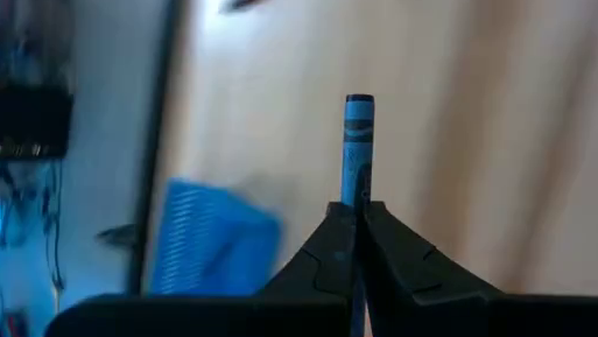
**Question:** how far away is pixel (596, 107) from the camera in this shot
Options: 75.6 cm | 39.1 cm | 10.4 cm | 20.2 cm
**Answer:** 20.2 cm

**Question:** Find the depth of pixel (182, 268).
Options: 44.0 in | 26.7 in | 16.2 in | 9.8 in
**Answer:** 16.2 in

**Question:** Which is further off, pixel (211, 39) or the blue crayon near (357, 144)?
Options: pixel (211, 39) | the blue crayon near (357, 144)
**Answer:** pixel (211, 39)

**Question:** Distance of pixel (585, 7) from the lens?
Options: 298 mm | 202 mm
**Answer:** 202 mm

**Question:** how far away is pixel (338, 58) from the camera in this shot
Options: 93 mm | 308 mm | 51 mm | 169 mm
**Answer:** 308 mm

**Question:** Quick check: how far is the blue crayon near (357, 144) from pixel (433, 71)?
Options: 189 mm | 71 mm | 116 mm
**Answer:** 189 mm

